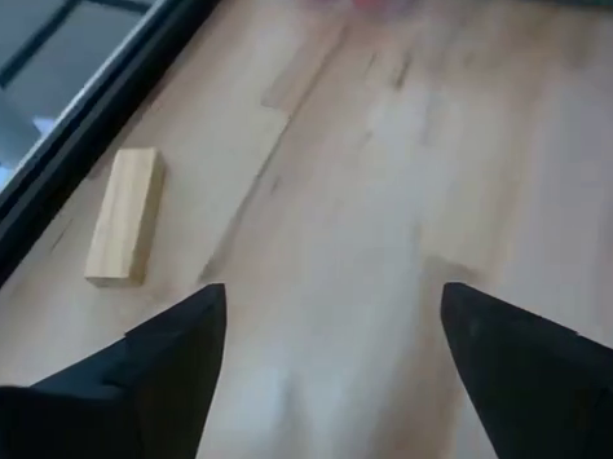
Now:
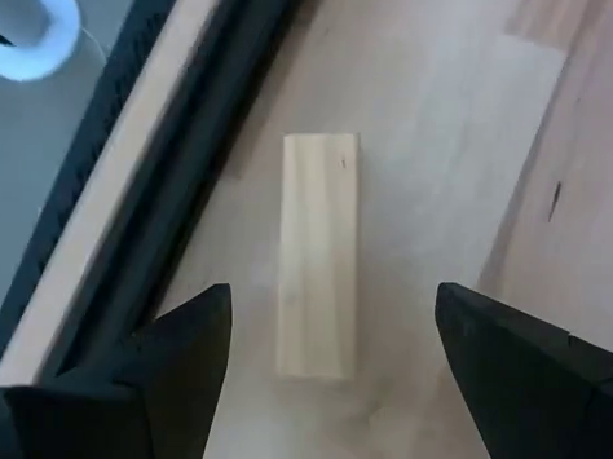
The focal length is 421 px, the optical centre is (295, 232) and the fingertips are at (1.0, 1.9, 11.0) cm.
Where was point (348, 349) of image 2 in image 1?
[130, 258]
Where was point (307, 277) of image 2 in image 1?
[113, 220]
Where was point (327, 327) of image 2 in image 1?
[120, 246]
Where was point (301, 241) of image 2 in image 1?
[113, 202]
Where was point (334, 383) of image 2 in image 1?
[128, 291]
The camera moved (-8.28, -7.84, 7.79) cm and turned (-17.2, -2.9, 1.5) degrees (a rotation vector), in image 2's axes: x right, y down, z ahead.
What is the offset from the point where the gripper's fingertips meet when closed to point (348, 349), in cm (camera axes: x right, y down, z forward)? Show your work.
Same point in image 1: (130, 258)
Lens distortion: small
Without the rotation = (130, 258) rotated by (17.2, 2.9, -1.5) degrees = (149, 134)
Shift in y = 134 − 349 = -215 px
Pixels from centre = 134 − 232 = -98 px
Depth = (focal length × move down − pixels from centre × move ahead) / shift = (421 × (-7.84) − (-98) × 7.79) / (-215) = (-3300.64 − (-763.42)) / (-215) = -2537.22 / (-215) = 11.8 cm
Right of the camera = (x − centre x) × depth / focal length = (348 − 295) × 11.8 / 421 = 1.5 cm
Down from the camera = (y − centre y) × depth / focal length = (349 − 232) × 11.8 / 421 = 3.3 cm
From the fingertips = (right, down, depth) − fingertips = (1.5, 3.3, 11.8) − (1.0, 1.9, 11.0) = (0.5, 1.4, 0.8) cm
Between the fingers? maybe
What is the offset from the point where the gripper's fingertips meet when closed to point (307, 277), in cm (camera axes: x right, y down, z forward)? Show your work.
Same point in image 1: (113, 220)
Lens distortion: small
Without the rotation = (113, 220) rotated by (17.2, 2.9, -1.5) degrees = (127, 95)
Shift in y = 95 − 277 = -182 px
Pixels from centre = 95 − 232 = -137 px
Depth = (focal length × move down − pixels from centre × move ahead) / shift = (421 × (-7.84) − (-137) × 7.79) / (-182) = (-3300.64 − (-1067.23)) / (-182) = -2233.41 / (-182) = 12.3 cm
Right of the camera = (x − centre x) × depth / focal length = (307 − 295) × 12.3 / 421 = 0.4 cm
Down from the camera = (y − centre y) × depth / focal length = (277 − 232) × 12.3 / 421 = 1.3 cm
From the fingertips = (right, down, depth) − fingertips = (0.4, 1.3, 12.3) − (1.0, 1.9, 11.0) = (-0.6, -0.6, 1.3) cm
Between the fingers? maybe
